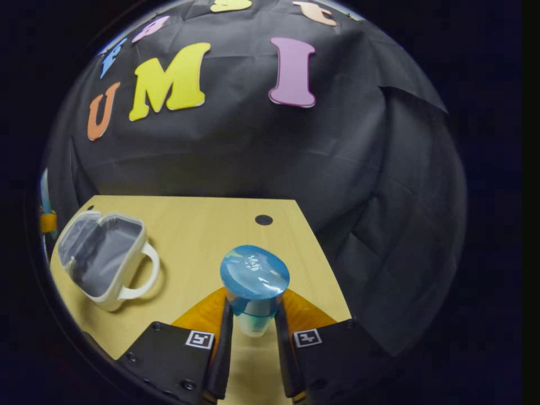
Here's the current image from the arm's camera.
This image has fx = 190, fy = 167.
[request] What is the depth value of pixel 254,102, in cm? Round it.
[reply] 54 centimeters
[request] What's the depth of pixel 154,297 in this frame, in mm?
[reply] 268 millimeters
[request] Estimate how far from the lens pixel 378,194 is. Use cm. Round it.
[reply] 77 centimeters
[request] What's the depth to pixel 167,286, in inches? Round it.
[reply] 12 inches
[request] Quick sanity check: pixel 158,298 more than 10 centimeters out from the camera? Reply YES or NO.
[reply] YES
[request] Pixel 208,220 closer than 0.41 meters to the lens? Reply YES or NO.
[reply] NO
